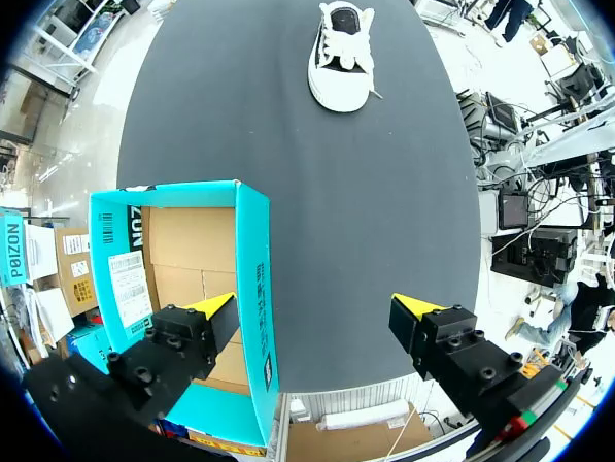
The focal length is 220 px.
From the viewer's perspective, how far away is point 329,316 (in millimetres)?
321

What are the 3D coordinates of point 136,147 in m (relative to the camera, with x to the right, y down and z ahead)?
(-0.342, -0.158, 0.309)

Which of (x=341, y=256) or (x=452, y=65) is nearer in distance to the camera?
(x=341, y=256)

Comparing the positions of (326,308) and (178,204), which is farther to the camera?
(326,308)

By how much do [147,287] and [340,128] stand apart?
1.348 feet

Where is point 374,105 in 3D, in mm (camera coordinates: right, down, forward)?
(108, -203, 300)

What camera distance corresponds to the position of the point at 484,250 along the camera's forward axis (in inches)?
42.40

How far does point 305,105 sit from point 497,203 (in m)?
1.017

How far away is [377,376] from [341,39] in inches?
22.26

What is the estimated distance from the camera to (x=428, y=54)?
0.947 feet

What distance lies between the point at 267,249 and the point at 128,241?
0.224 m

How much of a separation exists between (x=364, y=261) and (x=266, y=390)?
0.769ft

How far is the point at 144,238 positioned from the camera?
0.293 meters

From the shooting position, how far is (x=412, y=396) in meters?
1.036

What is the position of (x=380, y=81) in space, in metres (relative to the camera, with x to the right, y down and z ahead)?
(0.125, -0.256, 0.296)

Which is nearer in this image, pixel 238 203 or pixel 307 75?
pixel 238 203

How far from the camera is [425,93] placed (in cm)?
29.6

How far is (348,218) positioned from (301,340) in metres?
0.211

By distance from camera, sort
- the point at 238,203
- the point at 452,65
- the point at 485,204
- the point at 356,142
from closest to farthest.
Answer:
the point at 238,203 < the point at 356,142 < the point at 485,204 < the point at 452,65

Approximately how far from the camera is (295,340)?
0.325 m

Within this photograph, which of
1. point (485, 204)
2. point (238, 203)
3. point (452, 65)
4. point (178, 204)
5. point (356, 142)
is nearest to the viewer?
point (238, 203)

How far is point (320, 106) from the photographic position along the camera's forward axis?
0.301 metres

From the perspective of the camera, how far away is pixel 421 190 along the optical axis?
0.308m
